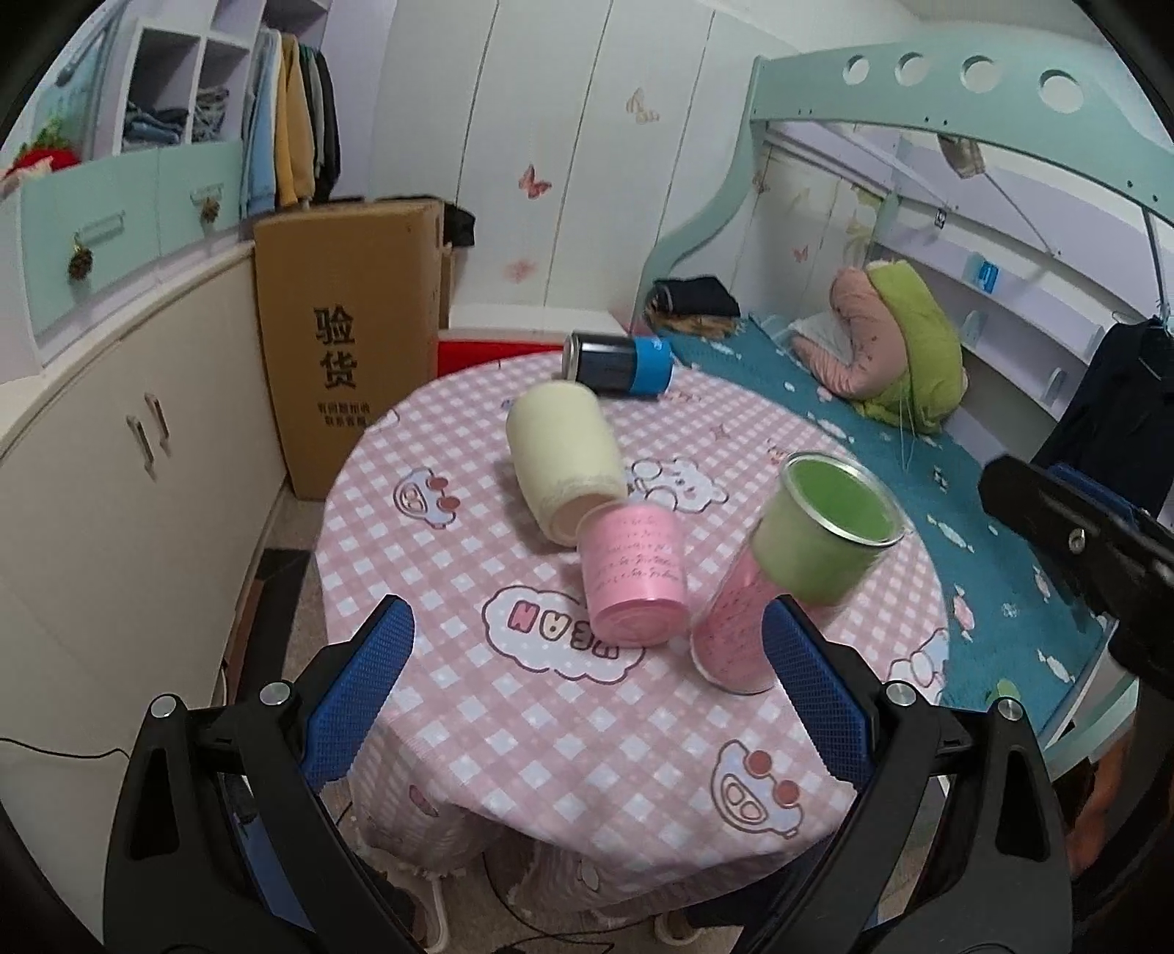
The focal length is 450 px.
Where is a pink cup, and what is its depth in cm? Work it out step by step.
Location: (629, 544)
Opposite edges: (627, 502), (639, 646)
Size in the image = sqrt((639 - 627)**2 + (646 - 502)**2) = 144 px
Actual size ~ 8.4 cm
Distance = focal length * actual size / size in the image = 450 * 8.4 / 144 = 26.2 cm
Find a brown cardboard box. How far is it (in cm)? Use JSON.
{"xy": [348, 279], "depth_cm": 85.1}
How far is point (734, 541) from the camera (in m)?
0.345
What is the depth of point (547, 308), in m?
1.687
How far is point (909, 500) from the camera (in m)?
0.979
